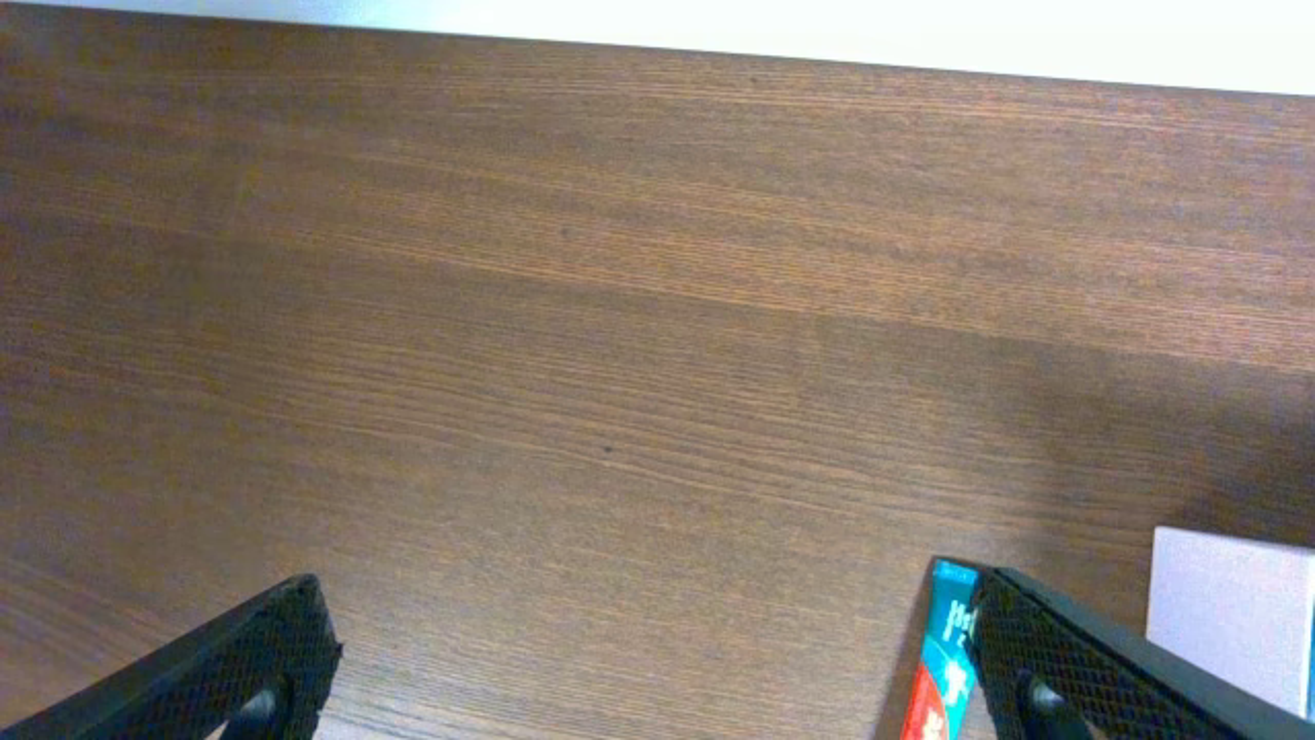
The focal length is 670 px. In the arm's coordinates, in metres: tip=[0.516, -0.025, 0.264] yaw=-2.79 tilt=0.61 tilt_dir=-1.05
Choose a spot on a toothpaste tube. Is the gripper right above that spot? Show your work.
Toothpaste tube: pixel (948, 675)
Where the gripper would land: (716, 506)
Gap right in the image ~ 0.114 m
Gap up in the image ~ -0.079 m
Image right, in the arm's axes = (cos(yaw), sin(yaw)) = (cos(-2.79), sin(-2.79)) = (-0.939, -0.344)
Image up, in the arm's axes = (-sin(yaw), cos(yaw)) = (0.344, -0.939)
Move = gap right * image right + gap up * image up = 0.114 * (-0.939, -0.344) + (-0.079) * (0.344, -0.939) = (-0.134, 0.035) m
Goal = tip + move = (0.516, -0.025) + (-0.134, 0.035) = (0.382, 0.010) m
Length of the move = sqrt((-0.134)**2 + 0.035**2) = 0.138 m
Lined up (within 0.02 m)? 0.138 >= 0.02, so no
